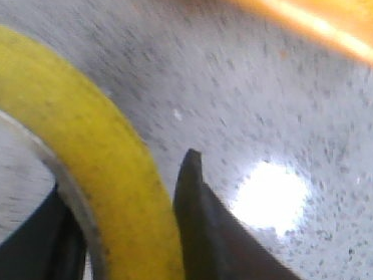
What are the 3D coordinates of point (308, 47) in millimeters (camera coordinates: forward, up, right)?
(222, 41, 54)

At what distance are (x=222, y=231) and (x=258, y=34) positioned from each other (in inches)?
5.65

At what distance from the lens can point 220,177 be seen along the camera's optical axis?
0.721ft

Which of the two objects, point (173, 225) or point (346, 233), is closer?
point (173, 225)

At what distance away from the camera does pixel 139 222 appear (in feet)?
0.323

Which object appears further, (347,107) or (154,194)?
(347,107)

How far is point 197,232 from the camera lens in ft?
0.336

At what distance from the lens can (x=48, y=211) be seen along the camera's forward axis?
3.85 inches

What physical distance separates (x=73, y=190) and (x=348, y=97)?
159 mm

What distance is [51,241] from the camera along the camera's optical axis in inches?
3.37

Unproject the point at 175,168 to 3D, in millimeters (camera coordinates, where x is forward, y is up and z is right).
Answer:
(219, -12, -5)

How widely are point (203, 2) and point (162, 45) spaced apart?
27mm

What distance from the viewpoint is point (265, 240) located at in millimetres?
219

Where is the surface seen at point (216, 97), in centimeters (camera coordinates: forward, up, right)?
(22.1, 1.9, 1.4)

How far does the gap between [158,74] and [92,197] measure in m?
0.132

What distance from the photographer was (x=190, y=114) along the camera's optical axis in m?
0.221

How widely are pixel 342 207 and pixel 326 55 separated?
0.215ft

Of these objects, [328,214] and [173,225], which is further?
[328,214]

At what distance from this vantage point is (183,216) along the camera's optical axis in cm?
11.5

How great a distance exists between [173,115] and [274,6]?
8.0 cm

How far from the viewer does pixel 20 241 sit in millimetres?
86
